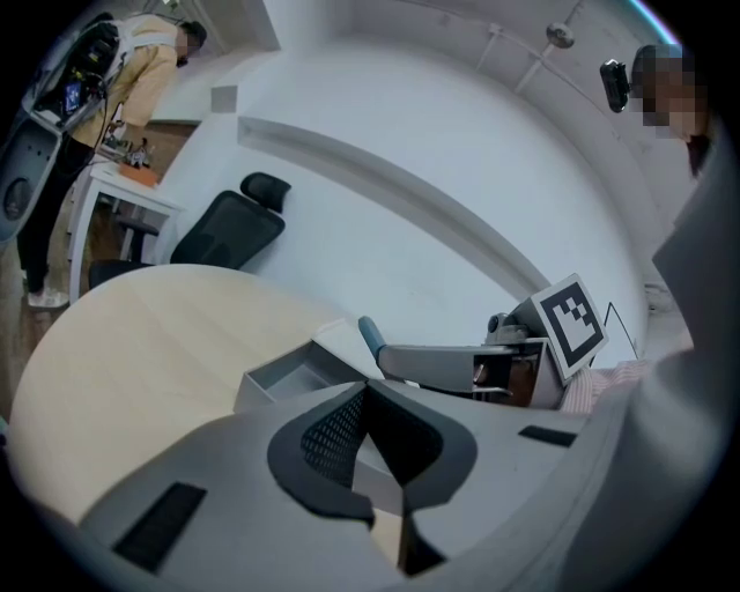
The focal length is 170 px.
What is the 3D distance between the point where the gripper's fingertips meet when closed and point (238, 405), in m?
0.148

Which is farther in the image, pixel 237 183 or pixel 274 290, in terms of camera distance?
pixel 237 183

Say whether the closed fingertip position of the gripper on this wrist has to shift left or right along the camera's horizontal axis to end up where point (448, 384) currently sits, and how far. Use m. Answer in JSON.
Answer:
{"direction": "right", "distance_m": 0.049}

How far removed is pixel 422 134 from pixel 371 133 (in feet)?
0.913

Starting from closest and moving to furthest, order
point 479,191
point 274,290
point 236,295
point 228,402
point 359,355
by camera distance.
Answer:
1. point 228,402
2. point 359,355
3. point 236,295
4. point 274,290
5. point 479,191

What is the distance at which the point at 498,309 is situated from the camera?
88.9 cm

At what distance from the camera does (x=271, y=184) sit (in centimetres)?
87.3

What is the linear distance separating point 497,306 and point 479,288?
0.562ft

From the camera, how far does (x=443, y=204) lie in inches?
31.86

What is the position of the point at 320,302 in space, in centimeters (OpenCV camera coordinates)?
(-25.7, 5.5, 91.5)

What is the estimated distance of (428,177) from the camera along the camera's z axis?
73.4cm

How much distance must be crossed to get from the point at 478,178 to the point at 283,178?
1.134 metres

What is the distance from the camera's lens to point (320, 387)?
0.230 m

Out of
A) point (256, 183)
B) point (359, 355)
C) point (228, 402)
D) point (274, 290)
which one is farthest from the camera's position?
point (256, 183)

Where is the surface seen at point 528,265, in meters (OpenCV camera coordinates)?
(0.880, -0.147, 0.756)

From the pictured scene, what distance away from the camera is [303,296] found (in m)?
0.775

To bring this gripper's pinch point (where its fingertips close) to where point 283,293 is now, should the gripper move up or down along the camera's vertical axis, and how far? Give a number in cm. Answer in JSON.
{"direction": "up", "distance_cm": 4.9}

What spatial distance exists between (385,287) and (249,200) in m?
0.990

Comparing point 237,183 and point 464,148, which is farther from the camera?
point 237,183

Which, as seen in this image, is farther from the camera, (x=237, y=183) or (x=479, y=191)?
(x=237, y=183)

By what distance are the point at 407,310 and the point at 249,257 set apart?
87.5 centimetres

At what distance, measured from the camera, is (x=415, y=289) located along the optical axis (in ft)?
2.984

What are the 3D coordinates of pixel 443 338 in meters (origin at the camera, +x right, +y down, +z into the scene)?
(0.414, 0.257, 0.909)

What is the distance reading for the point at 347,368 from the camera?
0.233 m

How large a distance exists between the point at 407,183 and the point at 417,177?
0.296ft

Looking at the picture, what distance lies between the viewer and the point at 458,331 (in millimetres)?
903

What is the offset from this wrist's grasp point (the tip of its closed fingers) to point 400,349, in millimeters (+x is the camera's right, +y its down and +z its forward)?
(17, -8, 23)
